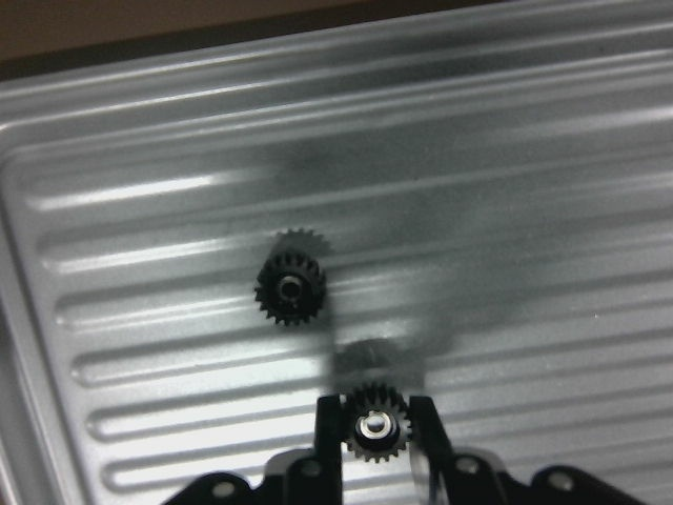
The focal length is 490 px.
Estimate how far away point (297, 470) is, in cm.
11.2
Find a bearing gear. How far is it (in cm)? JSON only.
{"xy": [380, 425], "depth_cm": 14.7}
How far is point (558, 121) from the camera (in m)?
0.15
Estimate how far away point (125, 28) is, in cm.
14.1
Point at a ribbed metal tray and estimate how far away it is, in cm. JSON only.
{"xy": [475, 157], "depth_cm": 14.9}
